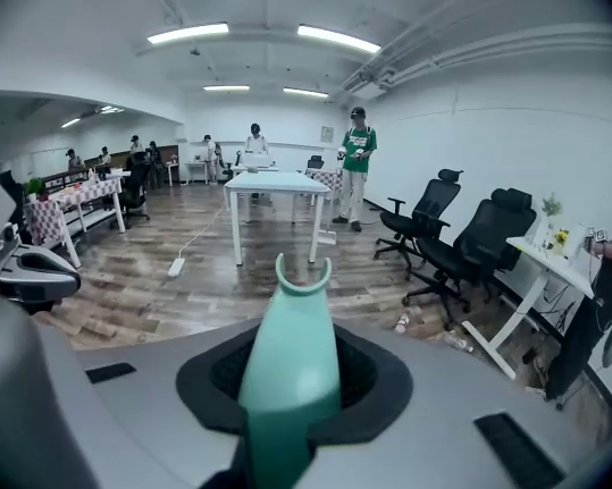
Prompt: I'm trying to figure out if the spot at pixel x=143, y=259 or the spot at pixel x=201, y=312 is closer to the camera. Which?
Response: Going with the spot at pixel x=201, y=312.

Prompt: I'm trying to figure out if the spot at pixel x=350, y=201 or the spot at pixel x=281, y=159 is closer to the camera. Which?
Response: Going with the spot at pixel x=350, y=201.

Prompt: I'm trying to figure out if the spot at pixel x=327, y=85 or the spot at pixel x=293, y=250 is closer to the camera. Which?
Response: Going with the spot at pixel x=293, y=250.

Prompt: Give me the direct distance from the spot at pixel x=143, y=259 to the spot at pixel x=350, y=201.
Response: It's about 2.85 meters.

